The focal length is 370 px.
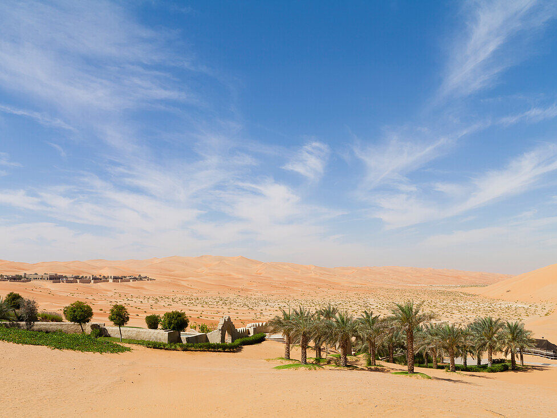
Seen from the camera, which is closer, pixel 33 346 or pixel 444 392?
pixel 444 392

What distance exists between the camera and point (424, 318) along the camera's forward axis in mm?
24282

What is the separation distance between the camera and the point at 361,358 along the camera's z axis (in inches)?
1211

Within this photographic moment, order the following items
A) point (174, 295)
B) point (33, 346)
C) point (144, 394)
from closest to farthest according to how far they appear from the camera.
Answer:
point (144, 394), point (33, 346), point (174, 295)

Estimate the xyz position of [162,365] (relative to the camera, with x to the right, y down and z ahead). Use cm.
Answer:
(-715, 965, 2254)

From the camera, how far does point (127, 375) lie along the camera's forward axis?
18959 mm

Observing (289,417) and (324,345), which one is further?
(324,345)

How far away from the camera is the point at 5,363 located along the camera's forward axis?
17995 millimetres

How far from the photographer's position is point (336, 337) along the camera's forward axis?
86.2 feet

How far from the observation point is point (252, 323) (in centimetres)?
4413

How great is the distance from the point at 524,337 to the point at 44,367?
111 ft

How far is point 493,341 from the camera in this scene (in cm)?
3047

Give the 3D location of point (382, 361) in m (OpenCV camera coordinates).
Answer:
(8.55, 12.53, 30.55)

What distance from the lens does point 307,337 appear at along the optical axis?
26.3 meters

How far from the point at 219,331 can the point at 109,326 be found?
11092 mm

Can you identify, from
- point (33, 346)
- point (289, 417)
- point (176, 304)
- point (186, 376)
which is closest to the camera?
point (289, 417)

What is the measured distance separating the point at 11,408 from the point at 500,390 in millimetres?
23792

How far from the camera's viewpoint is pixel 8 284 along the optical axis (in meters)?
64.4

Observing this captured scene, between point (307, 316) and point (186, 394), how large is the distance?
44.1 ft

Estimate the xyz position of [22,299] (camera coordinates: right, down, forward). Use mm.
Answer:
(-24977, 8814, 35247)

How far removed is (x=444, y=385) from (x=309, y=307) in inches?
1654

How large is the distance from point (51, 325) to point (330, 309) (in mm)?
24332

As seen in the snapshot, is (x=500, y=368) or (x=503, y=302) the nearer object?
(x=500, y=368)
